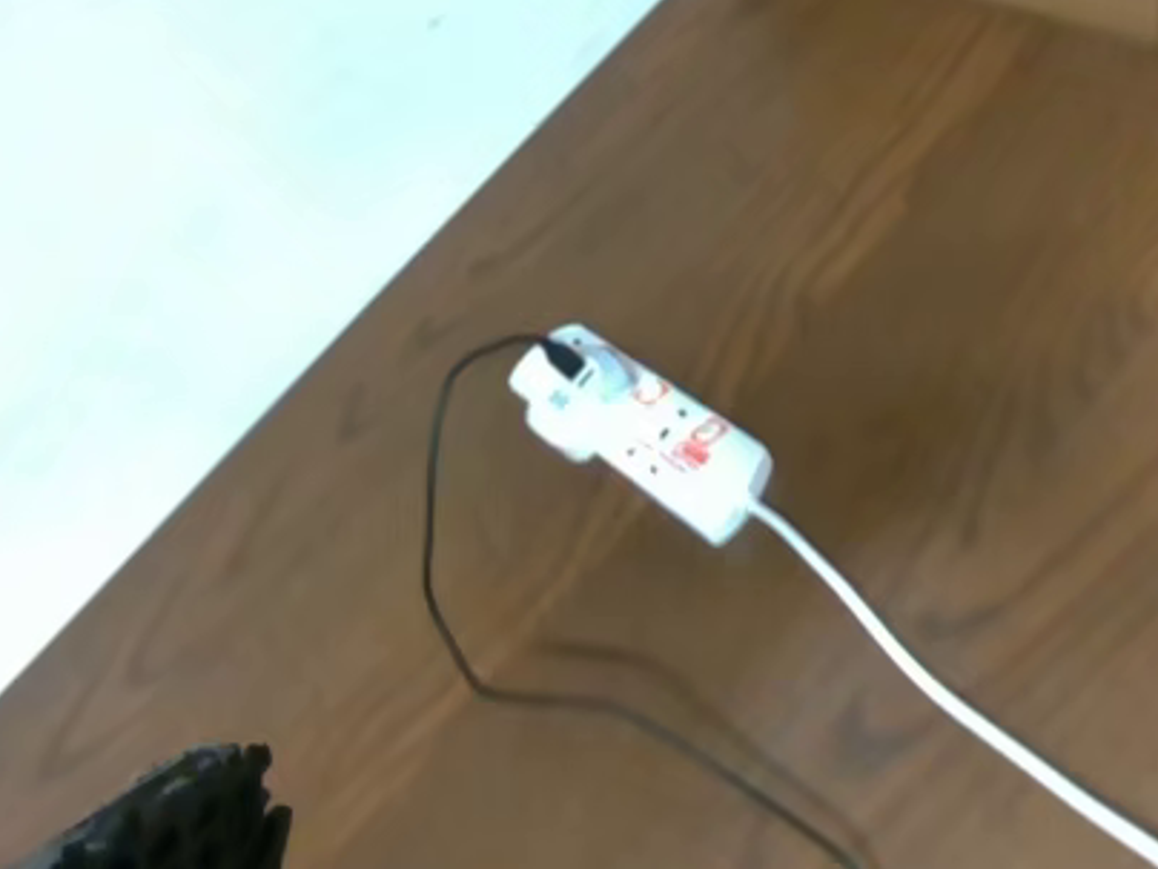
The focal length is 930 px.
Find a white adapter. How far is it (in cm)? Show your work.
Position in the image: (617, 414)
Endpoints: (614, 469), (669, 382)
Span in the image = sqrt((669 - 614)^2 + (469 - 382)^2) = 103 px
Physical span: about 6.6 cm
Depth = focal length * physical span / span in the image = 930 * 6.6 / 103 = 59.6 cm
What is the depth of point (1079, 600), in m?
0.47
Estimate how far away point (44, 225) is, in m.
0.60
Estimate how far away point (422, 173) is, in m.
0.75
